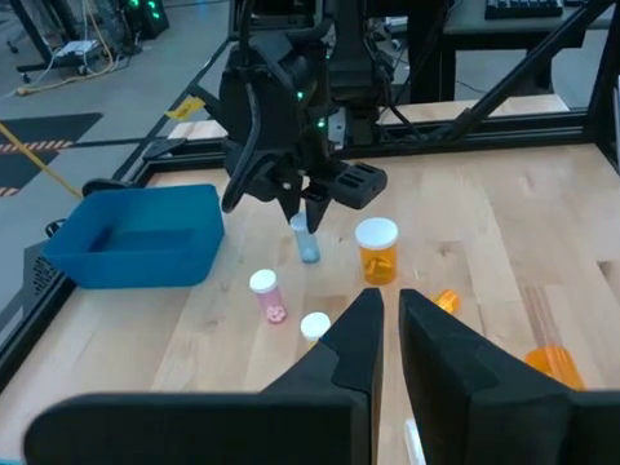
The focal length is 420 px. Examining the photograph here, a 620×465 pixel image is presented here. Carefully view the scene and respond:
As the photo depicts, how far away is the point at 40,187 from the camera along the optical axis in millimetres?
2506

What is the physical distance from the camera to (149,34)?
4.50 m

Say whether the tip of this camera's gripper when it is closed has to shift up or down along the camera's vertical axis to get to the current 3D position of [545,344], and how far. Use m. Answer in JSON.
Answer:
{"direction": "down", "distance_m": 0.086}

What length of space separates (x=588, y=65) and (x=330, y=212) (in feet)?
9.48

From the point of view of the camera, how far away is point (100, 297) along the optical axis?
53.3cm

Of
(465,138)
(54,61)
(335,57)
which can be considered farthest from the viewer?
(54,61)

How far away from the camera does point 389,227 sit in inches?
17.31

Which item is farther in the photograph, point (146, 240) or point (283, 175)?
point (146, 240)

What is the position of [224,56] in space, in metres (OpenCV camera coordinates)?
(-0.721, -1.504, 3.661)

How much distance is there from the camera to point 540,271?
439 millimetres

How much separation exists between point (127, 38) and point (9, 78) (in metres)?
1.05

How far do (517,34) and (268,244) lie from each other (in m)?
0.72

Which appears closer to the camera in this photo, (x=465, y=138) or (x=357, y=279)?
(x=357, y=279)

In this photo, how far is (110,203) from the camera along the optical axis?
1.953 feet

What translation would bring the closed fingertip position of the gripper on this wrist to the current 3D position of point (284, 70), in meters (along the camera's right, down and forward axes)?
(-0.039, -0.135, 0.192)

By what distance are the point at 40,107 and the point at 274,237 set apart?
3664mm

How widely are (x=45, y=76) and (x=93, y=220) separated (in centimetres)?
412.0

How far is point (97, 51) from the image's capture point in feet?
13.06

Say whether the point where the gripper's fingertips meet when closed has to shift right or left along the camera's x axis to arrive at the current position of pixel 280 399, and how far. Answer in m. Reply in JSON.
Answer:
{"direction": "left", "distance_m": 0.024}

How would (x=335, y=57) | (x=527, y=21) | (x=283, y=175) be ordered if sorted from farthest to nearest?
(x=527, y=21)
(x=335, y=57)
(x=283, y=175)

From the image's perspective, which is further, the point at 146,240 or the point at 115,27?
the point at 115,27

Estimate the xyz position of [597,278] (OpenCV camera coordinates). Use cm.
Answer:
(30.9, 4.9, 41.7)

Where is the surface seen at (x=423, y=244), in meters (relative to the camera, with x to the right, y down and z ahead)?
(0.139, 0.015, 0.503)

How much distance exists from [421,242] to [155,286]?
1.082 feet

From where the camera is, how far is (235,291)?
501mm

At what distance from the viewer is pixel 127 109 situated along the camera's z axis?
10.432ft

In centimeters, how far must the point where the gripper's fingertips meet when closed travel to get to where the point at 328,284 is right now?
37.6
